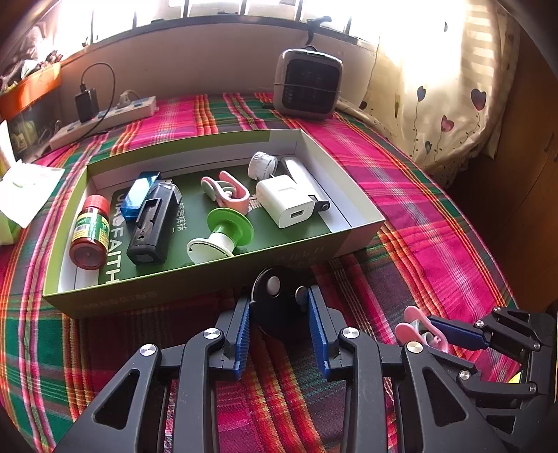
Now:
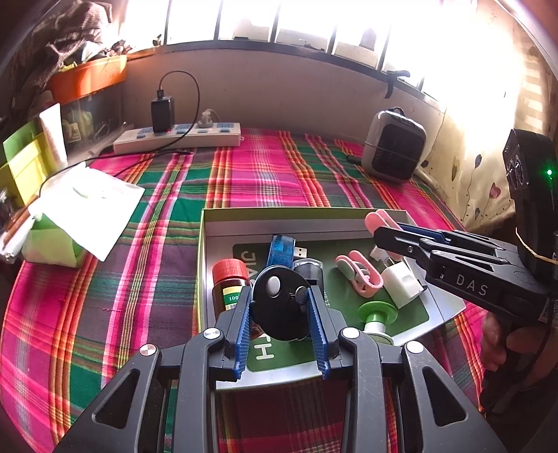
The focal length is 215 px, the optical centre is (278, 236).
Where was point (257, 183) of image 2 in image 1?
[152, 139]
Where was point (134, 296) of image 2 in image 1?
[42, 250]
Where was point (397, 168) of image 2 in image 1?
[313, 103]
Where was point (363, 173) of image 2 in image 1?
[277, 114]
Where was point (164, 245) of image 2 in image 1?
[67, 206]
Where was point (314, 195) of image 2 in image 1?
hidden
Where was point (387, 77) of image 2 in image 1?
[307, 25]
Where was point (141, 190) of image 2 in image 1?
[62, 170]
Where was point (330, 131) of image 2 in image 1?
[253, 87]
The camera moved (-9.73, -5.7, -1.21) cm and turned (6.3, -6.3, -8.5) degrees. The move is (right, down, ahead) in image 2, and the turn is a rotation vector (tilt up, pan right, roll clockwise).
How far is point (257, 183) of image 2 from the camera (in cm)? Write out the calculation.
Same point in image 1: (152, 139)
Lens distortion: too large to triangulate
Estimated depth ≈ 27.8 cm
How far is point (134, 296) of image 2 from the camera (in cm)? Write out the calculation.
Same point in image 1: (42, 250)
Lens distortion: too large to triangulate
Estimated depth ≈ 14.8 cm
